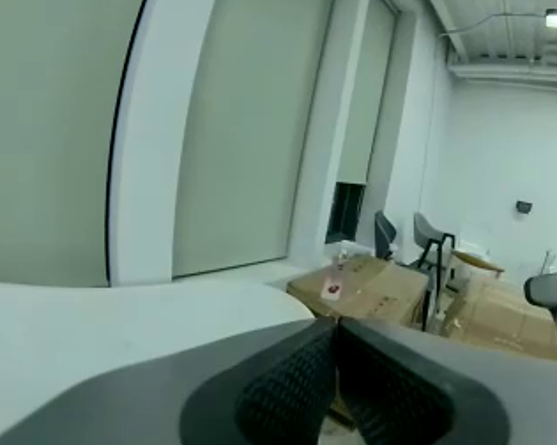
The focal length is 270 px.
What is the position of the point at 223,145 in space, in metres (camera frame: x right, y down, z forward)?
(-0.278, -0.373, 1.294)

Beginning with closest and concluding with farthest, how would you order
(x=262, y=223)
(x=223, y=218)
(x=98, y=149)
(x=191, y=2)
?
(x=191, y=2) < (x=98, y=149) < (x=223, y=218) < (x=262, y=223)

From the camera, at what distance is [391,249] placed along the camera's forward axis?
1.742m

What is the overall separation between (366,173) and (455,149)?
168.9 centimetres

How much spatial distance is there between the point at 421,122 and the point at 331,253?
1.628 meters

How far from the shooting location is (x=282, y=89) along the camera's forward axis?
54.99 inches

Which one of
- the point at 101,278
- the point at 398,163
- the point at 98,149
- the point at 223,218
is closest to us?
the point at 98,149

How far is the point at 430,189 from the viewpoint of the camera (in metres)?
2.942

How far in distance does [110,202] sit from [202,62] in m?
0.701

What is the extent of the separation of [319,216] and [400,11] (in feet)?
6.800

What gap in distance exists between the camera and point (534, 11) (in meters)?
1.280

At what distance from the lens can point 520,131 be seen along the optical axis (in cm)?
229.0

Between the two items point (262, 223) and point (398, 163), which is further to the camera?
point (398, 163)

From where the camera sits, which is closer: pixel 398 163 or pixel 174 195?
pixel 174 195

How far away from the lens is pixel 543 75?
1717 millimetres

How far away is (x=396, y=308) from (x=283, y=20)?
1599mm

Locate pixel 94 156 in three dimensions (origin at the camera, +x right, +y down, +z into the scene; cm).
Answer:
(-70.5, -22.8, 92.9)

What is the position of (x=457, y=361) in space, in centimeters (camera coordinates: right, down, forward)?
(5.0, 4.3, 6.4)

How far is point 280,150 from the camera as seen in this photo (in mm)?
1539

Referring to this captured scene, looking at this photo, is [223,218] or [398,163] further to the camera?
[398,163]

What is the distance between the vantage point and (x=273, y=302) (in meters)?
1.145

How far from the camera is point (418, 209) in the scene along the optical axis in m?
2.843

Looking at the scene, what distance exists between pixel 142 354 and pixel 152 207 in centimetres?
57.7
